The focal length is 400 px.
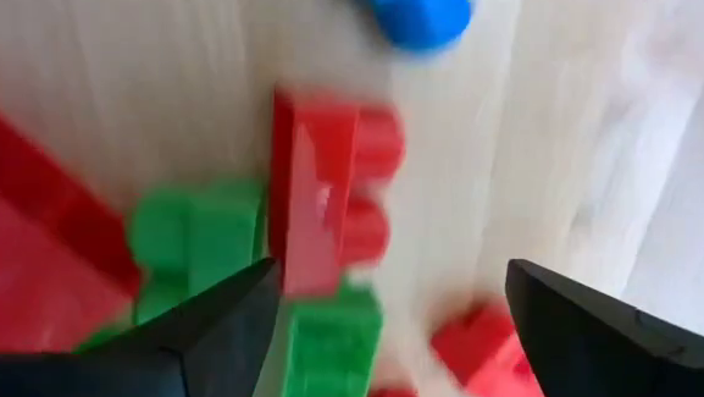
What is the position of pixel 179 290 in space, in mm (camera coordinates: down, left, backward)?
(28, 53, -120)

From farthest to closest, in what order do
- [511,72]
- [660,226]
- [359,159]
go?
1. [660,226]
2. [511,72]
3. [359,159]

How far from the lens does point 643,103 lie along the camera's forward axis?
0.166 meters

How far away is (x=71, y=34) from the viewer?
0.112 metres

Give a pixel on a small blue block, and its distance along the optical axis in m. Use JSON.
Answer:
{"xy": [421, 12], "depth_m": 0.103}

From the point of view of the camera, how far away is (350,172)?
0.113 m

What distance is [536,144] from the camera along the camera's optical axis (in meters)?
0.163

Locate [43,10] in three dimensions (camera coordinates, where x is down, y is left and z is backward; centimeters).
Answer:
(-5.2, 8.5, -10.9)

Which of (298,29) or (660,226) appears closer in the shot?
(298,29)

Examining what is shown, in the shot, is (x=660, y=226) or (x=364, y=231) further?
(x=660, y=226)

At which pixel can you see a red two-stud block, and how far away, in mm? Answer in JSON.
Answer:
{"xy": [316, 209], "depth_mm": 115}

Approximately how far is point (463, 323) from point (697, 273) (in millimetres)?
152

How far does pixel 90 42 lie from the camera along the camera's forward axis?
0.114 meters

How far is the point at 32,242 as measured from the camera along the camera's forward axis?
0.103 metres

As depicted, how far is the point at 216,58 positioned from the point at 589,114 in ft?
0.483

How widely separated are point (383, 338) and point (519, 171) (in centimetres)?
10.0

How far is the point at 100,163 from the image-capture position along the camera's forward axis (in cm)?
12.8

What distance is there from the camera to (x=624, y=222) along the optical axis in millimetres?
194

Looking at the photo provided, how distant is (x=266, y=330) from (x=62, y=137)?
91mm
